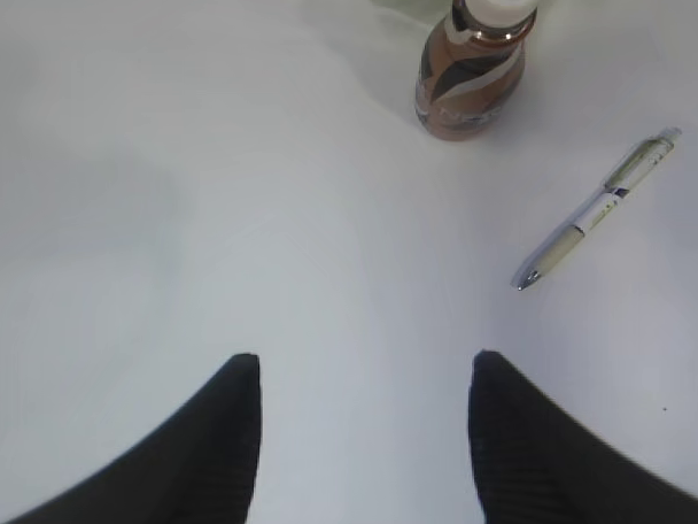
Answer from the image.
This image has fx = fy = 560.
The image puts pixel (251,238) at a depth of 38.7 cm.
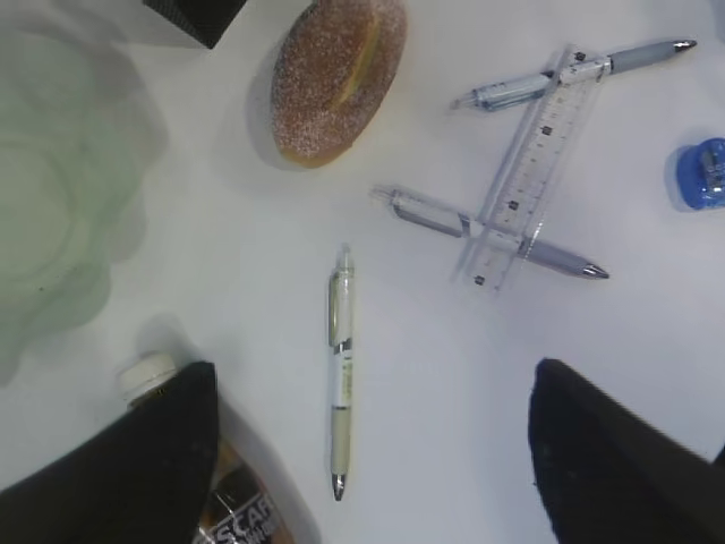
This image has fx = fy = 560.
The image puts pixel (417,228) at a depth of 34.9 cm.
